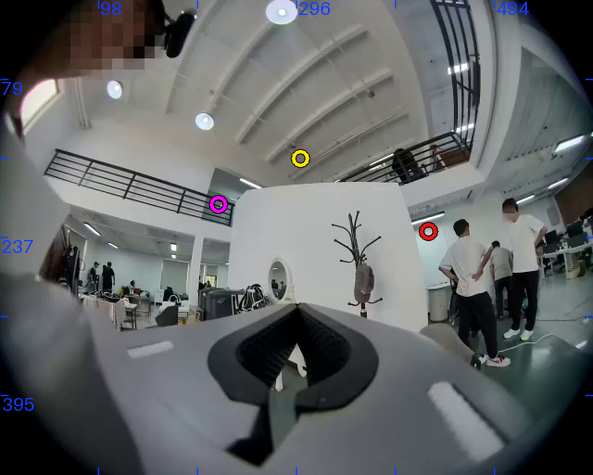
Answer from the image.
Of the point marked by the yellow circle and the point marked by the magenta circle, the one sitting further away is the point marked by the yellow circle.
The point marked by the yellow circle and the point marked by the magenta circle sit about 4.1 metres from each other.
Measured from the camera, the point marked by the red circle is 2.7 metres away.
